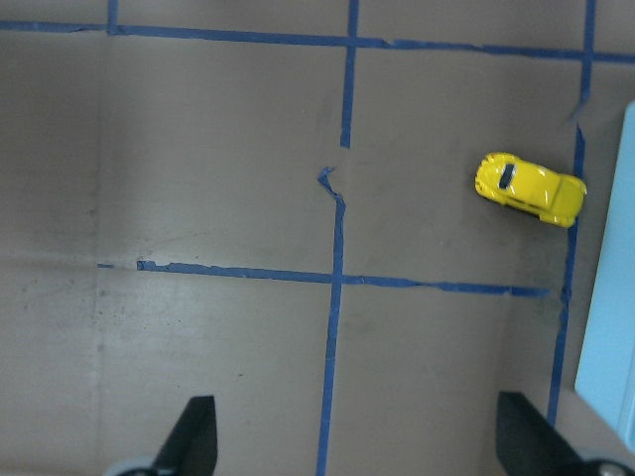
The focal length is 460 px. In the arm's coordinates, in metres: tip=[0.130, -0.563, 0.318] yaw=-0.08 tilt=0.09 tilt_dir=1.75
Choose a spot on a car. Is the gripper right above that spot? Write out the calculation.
Car: at (514, 182)
Going straight down, the gripper lands at: (339, 290)
Offset right in the picture ≈ 0.166 m
Offset up in the picture ≈ 0.106 m
Picture right, in the arm's axes = (cos(yaw), sin(yaw)) = (cos(-0.08), sin(-0.08)) = (0.997, -0.080)
Picture up, in the arm's axes = (-sin(yaw), cos(yaw)) = (0.080, 0.997)
Move = offset right × picture right + offset up × picture up = 0.166 × (0.997, -0.080) + 0.106 × (0.080, 0.997) = (0.174, 0.092) m
Goal = tip + move = (0.130, -0.563) + (0.174, 0.092) = (0.304, -0.471) m
Distance to move = √(0.174² + 0.092²) = 0.197 m
Lined up (within 0.02 m)? 0.197 ≥ 0.02, so no
